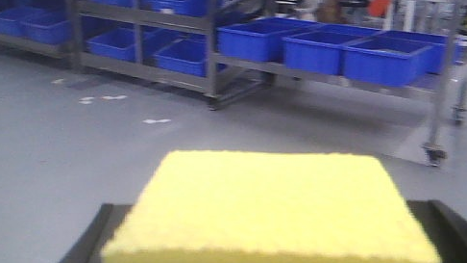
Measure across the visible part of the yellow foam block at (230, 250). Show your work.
True size ≈ 5.2 cm
Endpoints: (102, 250), (436, 250)
Size in pixels = 436 − 102 = 334 px
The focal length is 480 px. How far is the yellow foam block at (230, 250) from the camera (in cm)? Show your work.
Depth = focal length × true size ÷ size in pixels = 480 × 5.2 ÷ 334 = 7.5 cm
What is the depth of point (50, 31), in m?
3.525
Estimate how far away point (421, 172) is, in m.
2.285
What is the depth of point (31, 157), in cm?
237.6
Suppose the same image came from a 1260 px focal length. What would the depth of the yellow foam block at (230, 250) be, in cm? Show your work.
Depth = focal length × true size ÷ size in pixels = 1260 × 5.2 ÷ 334 = 19.6 cm
